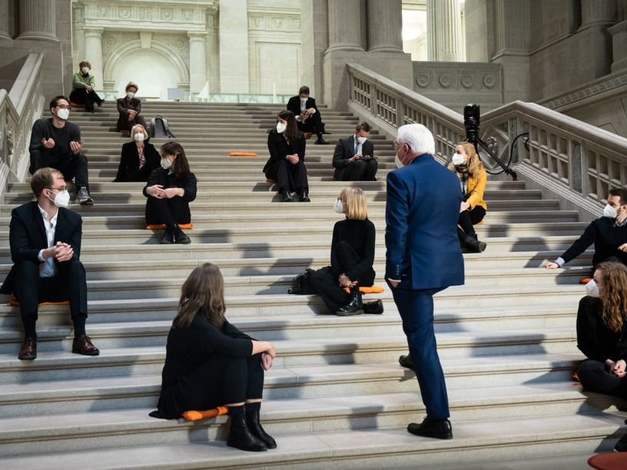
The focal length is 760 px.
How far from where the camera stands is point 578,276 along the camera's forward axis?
769 centimetres

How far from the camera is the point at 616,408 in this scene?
5446 millimetres

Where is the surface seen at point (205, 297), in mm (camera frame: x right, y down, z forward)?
(-672, 390, 4752)

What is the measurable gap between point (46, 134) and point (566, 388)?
6466 millimetres

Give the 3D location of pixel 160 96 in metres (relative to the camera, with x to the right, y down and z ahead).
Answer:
(-5.68, -5.14, 28.23)

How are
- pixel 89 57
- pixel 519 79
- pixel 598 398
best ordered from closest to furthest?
pixel 598 398 < pixel 519 79 < pixel 89 57

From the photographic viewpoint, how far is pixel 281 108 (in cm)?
1493

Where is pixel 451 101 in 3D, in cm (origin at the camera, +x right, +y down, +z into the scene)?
(312, -301, 1722)

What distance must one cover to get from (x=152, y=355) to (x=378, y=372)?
164cm

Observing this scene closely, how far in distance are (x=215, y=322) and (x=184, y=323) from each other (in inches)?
7.9

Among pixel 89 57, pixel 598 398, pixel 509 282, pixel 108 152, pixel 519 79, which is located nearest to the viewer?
pixel 598 398

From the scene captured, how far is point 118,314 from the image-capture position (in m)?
6.38

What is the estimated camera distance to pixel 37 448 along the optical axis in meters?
4.58

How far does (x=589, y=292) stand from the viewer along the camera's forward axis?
212 inches

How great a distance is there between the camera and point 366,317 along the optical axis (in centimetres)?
641

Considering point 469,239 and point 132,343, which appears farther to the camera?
point 469,239

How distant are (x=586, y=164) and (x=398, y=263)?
552 centimetres

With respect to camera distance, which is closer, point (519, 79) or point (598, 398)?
point (598, 398)

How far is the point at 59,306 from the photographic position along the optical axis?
6.02 metres

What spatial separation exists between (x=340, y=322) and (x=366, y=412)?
1332 millimetres

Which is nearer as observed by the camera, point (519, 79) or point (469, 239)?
point (469, 239)

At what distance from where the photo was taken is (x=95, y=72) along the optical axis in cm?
2701

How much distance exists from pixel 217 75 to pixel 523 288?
22531 mm
